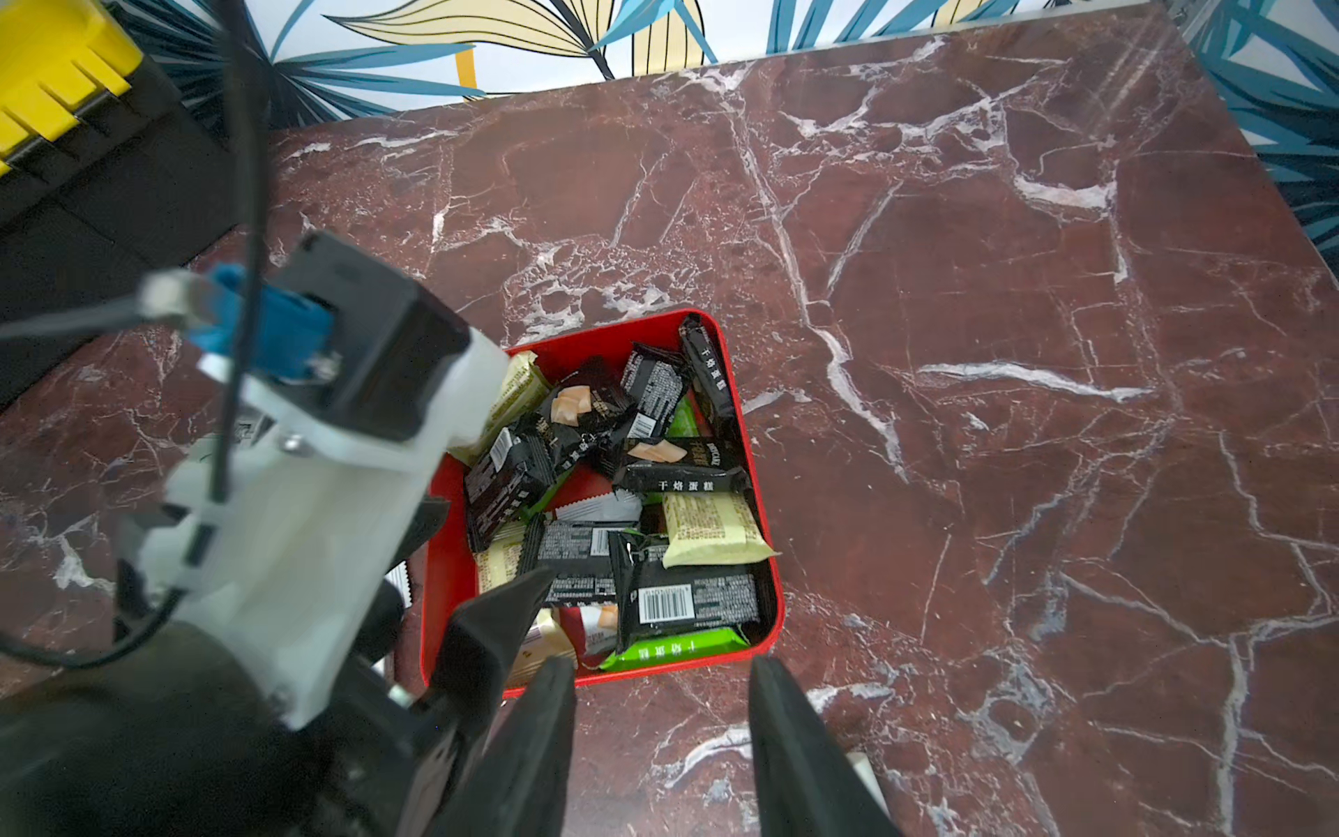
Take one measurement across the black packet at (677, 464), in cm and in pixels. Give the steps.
True size ≈ 6.8 cm
Opposite edges: (618, 465), (745, 464)
Size in pixels = √((745 − 618)² + (465 − 464)²) = 127 px
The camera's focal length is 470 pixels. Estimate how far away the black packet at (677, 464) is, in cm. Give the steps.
Depth = focal length × true size ÷ size in pixels = 470 × 6.8 ÷ 127 = 25.2 cm
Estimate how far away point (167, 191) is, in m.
0.43
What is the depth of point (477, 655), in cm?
13.0
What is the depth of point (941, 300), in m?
0.33
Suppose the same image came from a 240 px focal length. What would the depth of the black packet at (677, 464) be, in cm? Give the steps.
Depth = focal length × true size ÷ size in pixels = 240 × 6.8 ÷ 127 = 12.9 cm
